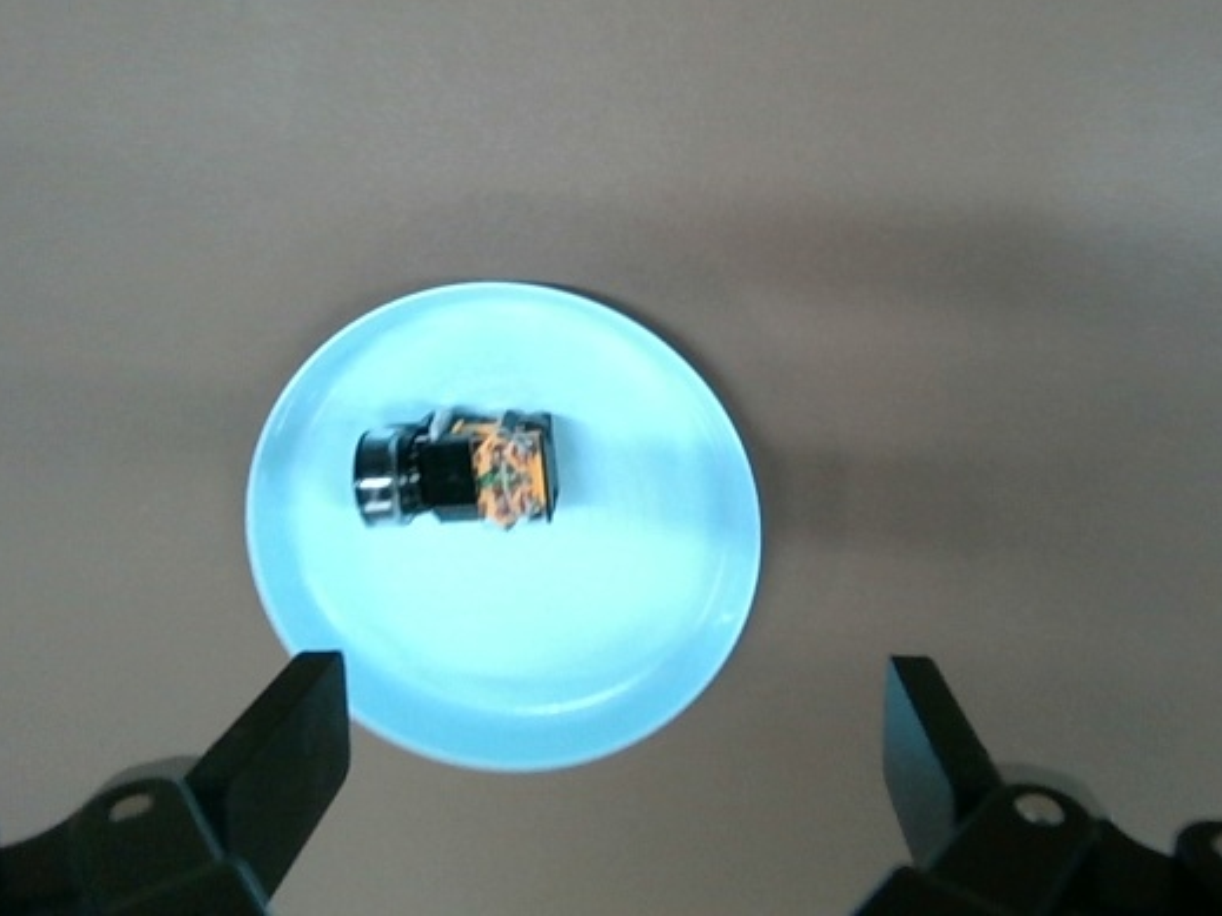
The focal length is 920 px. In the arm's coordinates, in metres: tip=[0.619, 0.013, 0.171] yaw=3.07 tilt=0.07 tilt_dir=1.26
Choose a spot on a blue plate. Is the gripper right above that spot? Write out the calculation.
Blue plate: pixel (533, 646)
Going straight down, the gripper lands at: (653, 456)
Gap right in the picture ≈ -0.050 m
Gap up in the picture ≈ -0.077 m
Picture right, in the arm's axes = (cos(yaw), sin(yaw)) = (cos(3.07), sin(3.07)) = (-0.997, 0.072)
Picture up, in the arm's axes = (-sin(yaw), cos(yaw)) = (-0.072, -0.997)
Move = gap right × picture right + gap up × picture up = -0.050 × (-0.997, 0.072) + (-0.077) × (-0.072, -0.997) = (0.055, 0.073) m
Goal = tip + move = (0.619, 0.013) + (0.055, 0.073) = (0.674, 0.086) m
Distance to move = √(0.055² + 0.073²) = 0.091 m
Lined up (within 0.02 m)? 0.091 ≥ 0.02, so no
